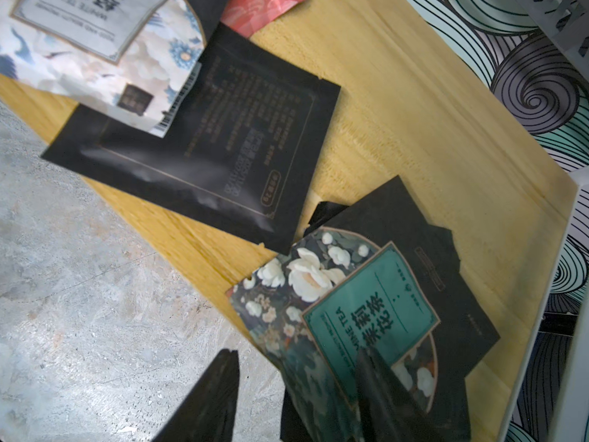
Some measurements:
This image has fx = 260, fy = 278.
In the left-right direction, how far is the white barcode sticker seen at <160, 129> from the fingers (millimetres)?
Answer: 52 mm left
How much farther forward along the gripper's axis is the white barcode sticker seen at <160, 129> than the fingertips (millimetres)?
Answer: 40 mm
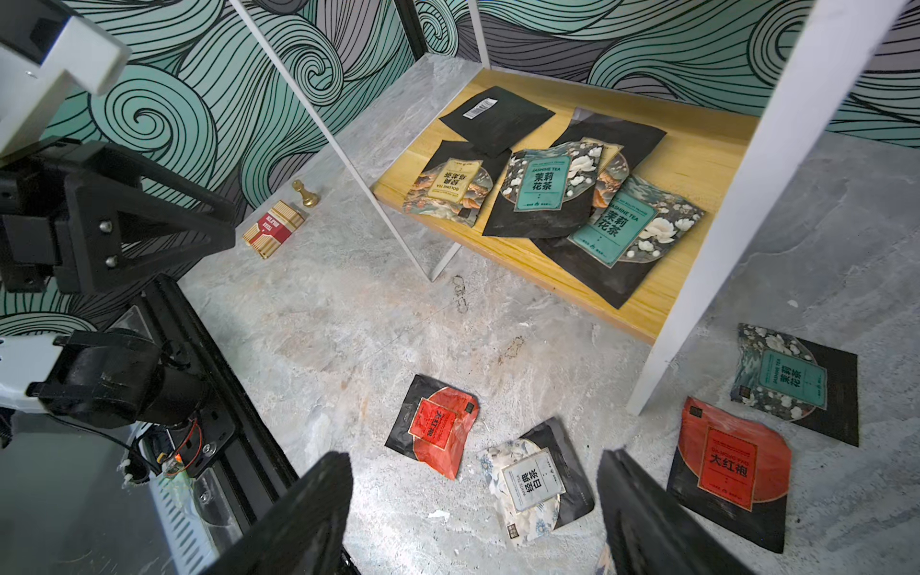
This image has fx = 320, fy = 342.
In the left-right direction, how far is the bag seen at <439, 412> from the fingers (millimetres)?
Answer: 34 mm left
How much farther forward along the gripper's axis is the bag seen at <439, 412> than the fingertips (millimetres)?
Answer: 197 mm
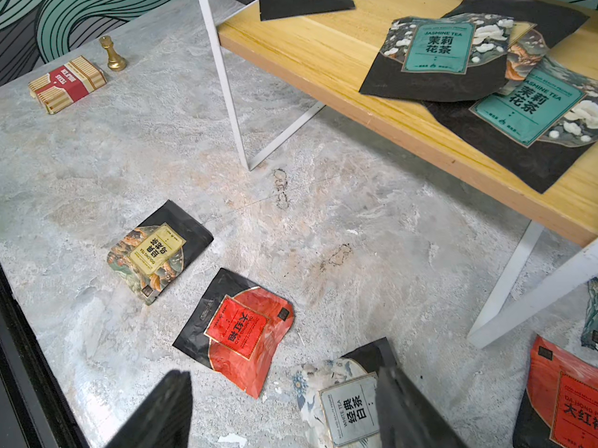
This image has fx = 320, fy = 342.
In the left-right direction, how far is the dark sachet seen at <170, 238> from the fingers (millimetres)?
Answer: 116 mm left
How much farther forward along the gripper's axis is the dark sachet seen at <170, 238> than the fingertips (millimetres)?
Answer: 224 mm
